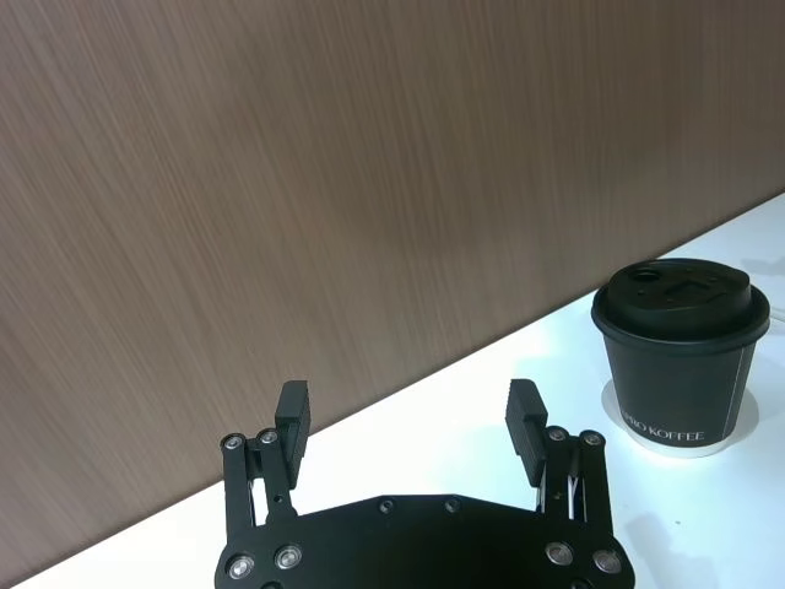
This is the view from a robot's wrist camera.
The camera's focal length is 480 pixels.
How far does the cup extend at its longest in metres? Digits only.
0.119
